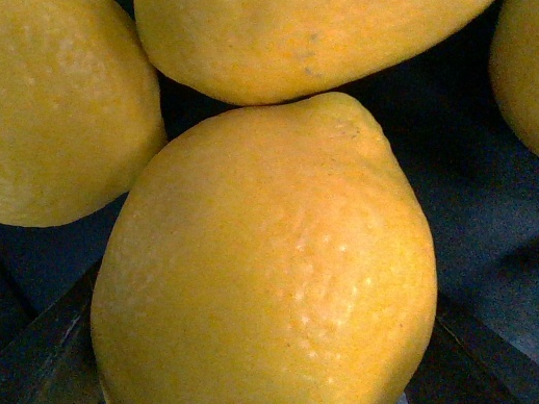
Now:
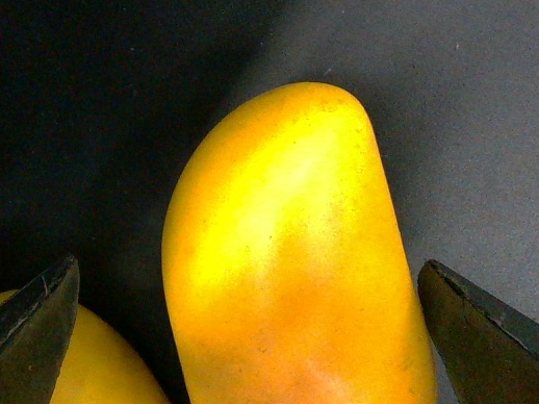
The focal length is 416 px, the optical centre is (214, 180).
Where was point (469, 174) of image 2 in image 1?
out of view
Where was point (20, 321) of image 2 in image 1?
on the gripper
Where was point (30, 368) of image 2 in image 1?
on the gripper
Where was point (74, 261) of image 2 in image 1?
on the gripper
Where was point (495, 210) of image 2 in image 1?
out of view
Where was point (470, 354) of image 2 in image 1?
on the gripper
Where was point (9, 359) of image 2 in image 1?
on the gripper
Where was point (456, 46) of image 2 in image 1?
out of view
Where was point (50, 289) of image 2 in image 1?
on the gripper
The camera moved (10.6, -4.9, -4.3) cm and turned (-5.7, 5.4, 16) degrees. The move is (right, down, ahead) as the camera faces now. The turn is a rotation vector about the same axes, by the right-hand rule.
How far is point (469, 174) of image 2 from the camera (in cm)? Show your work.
In image 1: out of view, so can't triangulate
Depth by eye ≈ 11.4 cm
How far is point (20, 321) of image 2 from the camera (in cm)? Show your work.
In image 1: it moves with the camera, so can't triangulate
Depth by eye ≈ 7.5 cm
